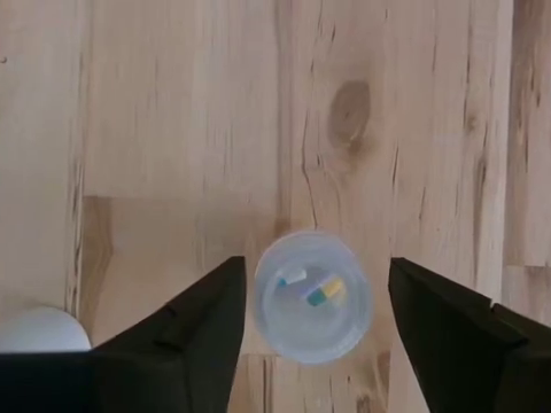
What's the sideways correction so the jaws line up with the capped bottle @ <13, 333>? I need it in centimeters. left: 10.8 cm
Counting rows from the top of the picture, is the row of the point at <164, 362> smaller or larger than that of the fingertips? larger
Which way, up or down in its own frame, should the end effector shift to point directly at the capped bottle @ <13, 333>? down
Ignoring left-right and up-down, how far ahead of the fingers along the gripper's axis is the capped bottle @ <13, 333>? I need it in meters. 0.010 m
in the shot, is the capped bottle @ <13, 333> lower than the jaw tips yes
